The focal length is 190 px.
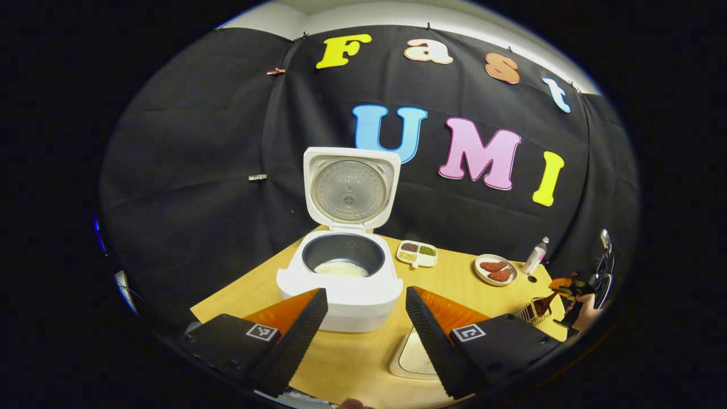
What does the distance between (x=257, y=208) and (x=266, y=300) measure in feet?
2.22

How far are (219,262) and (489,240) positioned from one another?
1.37m

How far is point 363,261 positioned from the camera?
500mm

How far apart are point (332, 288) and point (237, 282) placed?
370mm

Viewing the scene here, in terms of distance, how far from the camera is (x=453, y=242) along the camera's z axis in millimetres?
787

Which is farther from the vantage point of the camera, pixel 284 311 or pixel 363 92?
pixel 363 92

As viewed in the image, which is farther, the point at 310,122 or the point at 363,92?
the point at 310,122

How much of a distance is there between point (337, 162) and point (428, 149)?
48.3 centimetres

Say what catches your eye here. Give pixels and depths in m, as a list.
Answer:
- white rice cooker (341, 284): 0.269 m

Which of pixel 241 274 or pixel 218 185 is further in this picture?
pixel 241 274

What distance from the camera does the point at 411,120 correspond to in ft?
2.26

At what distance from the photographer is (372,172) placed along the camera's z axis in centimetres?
42.2

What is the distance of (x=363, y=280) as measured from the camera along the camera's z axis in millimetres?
281

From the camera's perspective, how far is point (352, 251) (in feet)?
1.67

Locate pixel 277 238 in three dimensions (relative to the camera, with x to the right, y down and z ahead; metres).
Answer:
(-0.520, 0.210, 0.994)

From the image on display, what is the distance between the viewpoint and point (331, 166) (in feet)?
1.37

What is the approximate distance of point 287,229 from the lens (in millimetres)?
1001

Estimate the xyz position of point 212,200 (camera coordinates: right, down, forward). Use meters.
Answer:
(-0.704, -0.039, 0.626)
